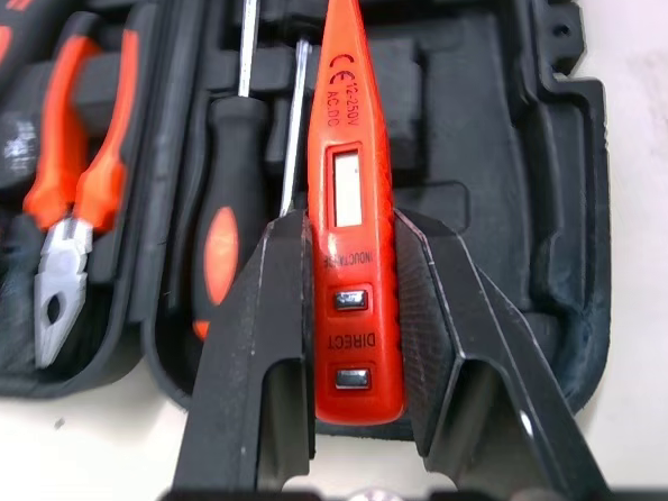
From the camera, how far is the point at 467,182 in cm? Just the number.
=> 15.8
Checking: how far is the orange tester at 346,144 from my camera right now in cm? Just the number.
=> 9.5
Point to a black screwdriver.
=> 226,200
